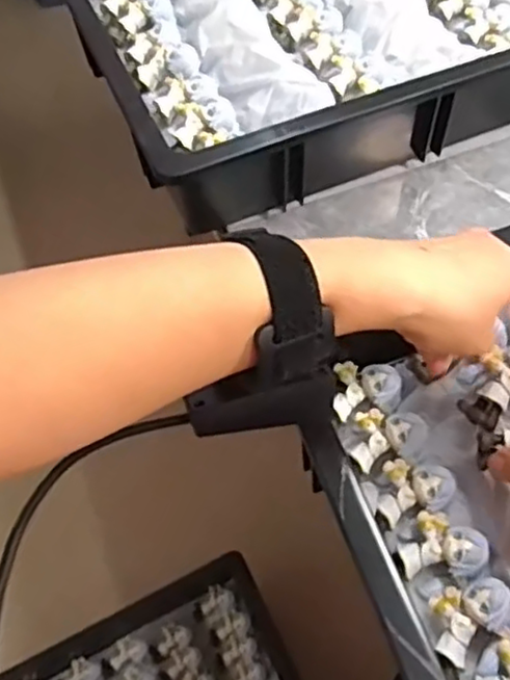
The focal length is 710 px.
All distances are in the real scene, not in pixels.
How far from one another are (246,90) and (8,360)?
388 millimetres

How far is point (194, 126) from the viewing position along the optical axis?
1.754 feet

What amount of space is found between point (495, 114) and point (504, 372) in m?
0.279

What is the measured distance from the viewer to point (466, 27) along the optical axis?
0.596m

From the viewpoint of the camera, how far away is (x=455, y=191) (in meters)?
0.565

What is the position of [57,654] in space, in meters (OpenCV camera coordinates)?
(-0.266, 0.426, 1.006)

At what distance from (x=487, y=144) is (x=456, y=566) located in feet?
1.213

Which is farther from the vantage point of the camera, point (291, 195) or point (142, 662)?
point (142, 662)

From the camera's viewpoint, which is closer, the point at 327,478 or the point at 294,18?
the point at 327,478

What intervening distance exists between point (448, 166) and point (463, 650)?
1.225 ft

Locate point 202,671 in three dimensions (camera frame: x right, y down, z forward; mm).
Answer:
(-70, 450, 995)

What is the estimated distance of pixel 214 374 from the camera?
0.281 metres

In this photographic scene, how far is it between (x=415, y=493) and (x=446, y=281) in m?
0.157

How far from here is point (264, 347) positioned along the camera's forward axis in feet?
0.901

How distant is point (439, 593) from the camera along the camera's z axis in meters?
0.394

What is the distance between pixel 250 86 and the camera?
0.555 meters

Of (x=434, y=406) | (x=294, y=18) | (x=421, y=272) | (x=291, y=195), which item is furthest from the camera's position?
(x=294, y=18)

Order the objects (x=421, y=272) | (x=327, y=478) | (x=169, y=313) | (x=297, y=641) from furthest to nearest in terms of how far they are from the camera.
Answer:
(x=297, y=641), (x=327, y=478), (x=421, y=272), (x=169, y=313)

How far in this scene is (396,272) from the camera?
0.953ft

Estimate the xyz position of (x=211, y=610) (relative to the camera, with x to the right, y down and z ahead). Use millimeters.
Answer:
(-60, 383, 1031)

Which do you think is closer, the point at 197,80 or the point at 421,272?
the point at 421,272

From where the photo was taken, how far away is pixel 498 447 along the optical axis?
39.5 cm

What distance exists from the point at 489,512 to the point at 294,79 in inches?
13.57
